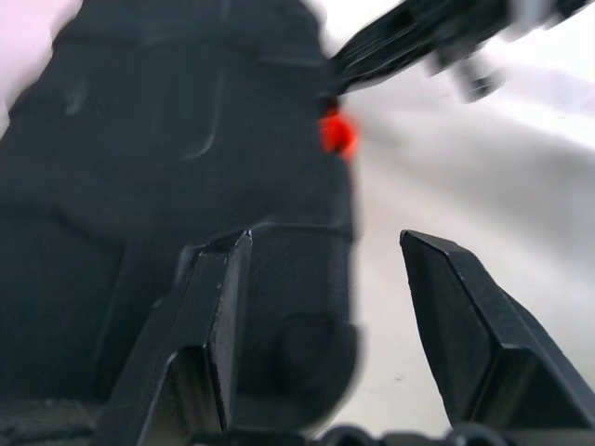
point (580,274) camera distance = 8.0 inches
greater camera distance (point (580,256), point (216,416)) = Point (580,256)
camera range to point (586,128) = 11.3 inches
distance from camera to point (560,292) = 7.6 inches
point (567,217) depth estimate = 9.0 inches
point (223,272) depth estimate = 2.8 inches
